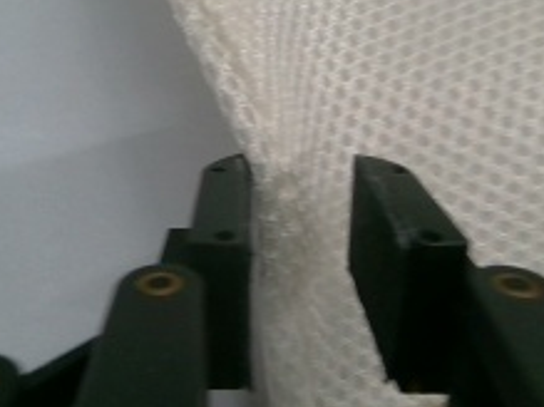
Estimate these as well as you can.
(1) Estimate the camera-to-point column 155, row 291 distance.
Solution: About 6.9 centimetres from the camera.
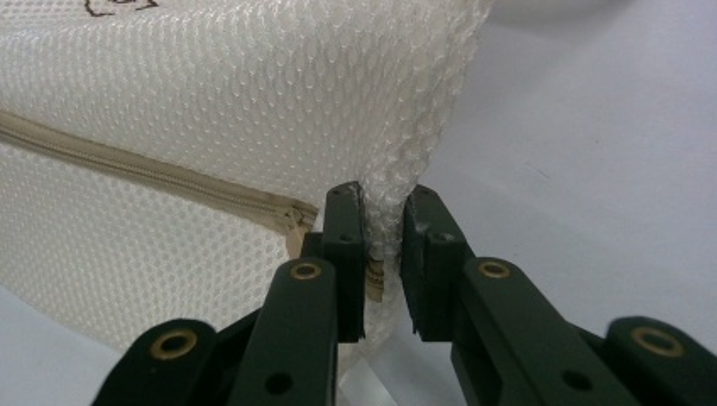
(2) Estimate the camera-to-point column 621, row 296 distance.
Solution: About 11.7 centimetres from the camera.
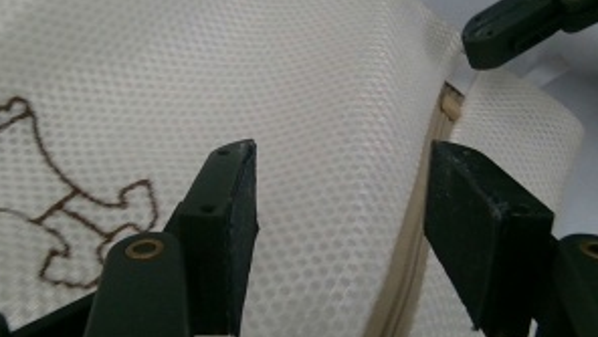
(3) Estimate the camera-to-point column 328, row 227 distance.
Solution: About 15.9 centimetres from the camera.
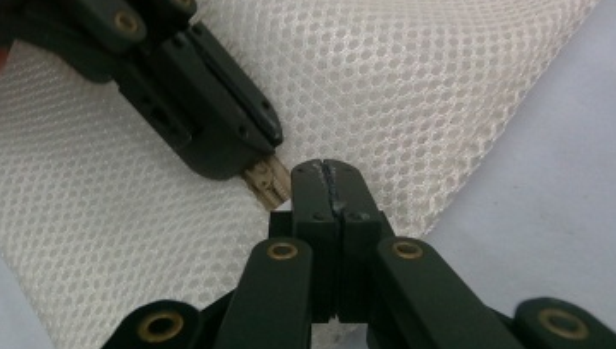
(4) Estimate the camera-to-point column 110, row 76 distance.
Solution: About 9.2 centimetres from the camera.
